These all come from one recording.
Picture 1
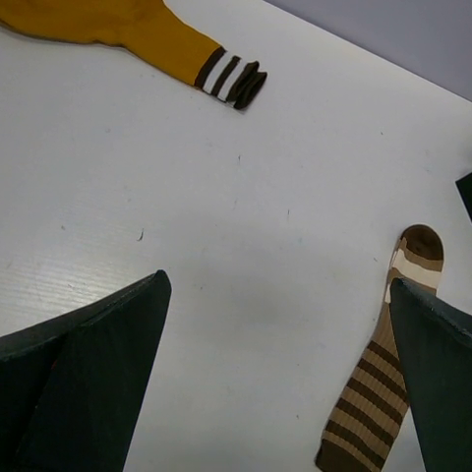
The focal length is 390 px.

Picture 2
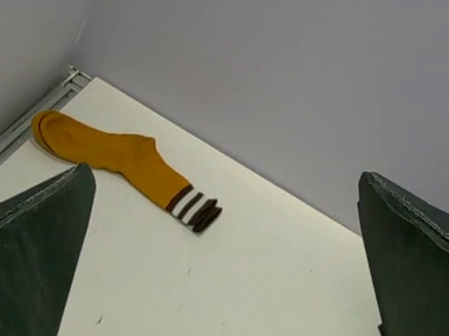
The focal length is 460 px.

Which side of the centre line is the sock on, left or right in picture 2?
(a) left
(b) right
a
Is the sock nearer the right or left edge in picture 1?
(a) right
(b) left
a
